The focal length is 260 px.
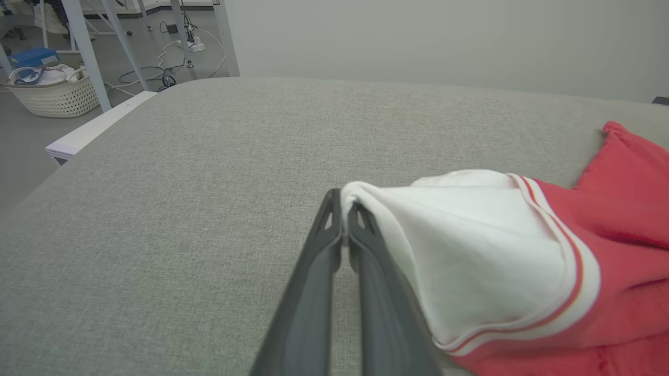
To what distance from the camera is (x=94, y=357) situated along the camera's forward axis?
14.0 centimetres

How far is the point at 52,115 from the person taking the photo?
1.004m

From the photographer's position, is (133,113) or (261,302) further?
(133,113)

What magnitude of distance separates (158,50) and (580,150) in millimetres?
2222

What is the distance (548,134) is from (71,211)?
50.1cm

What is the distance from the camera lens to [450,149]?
0.268 m

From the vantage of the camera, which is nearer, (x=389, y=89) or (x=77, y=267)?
(x=77, y=267)

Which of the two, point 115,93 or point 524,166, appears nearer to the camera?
point 524,166

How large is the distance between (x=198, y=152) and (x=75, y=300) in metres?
0.155

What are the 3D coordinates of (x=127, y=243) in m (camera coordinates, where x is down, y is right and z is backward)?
(0.050, -0.158, -0.189)

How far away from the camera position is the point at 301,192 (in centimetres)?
22.5

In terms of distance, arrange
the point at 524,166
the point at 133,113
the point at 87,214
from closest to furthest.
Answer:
the point at 87,214
the point at 524,166
the point at 133,113

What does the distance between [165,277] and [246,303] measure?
61 millimetres

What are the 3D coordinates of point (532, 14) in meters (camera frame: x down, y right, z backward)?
(-0.360, 0.435, -0.538)

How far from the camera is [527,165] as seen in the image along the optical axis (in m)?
0.252

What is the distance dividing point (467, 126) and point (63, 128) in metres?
1.419

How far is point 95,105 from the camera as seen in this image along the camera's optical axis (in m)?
1.064

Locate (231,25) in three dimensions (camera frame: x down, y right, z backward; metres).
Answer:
(-0.372, -0.250, -0.610)

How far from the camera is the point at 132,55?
1.097 metres

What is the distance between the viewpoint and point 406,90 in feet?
1.283

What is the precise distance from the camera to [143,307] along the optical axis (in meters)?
0.159

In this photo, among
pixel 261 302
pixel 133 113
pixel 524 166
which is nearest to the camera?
pixel 261 302

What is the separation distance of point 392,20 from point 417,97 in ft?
1.042
